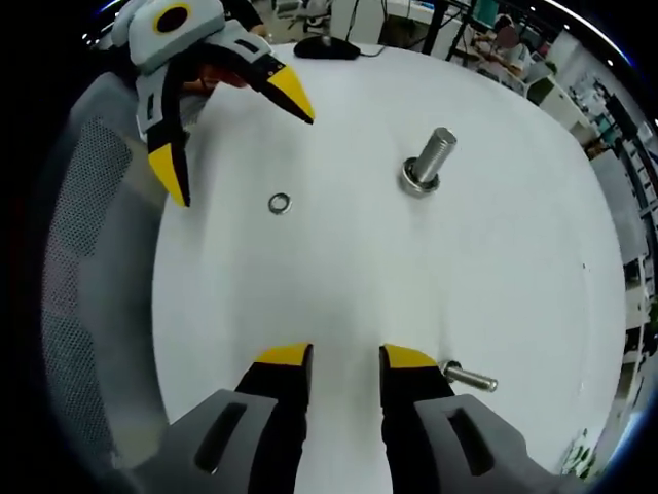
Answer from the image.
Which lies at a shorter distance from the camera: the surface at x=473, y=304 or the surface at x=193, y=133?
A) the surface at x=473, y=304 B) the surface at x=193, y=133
A
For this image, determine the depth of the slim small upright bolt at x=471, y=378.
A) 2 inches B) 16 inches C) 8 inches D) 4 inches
D
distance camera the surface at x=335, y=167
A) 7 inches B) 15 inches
A
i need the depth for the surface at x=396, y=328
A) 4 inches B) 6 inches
B
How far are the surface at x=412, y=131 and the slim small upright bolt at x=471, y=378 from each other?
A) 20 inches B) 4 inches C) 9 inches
C
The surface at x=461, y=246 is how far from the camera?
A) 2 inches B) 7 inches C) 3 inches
B
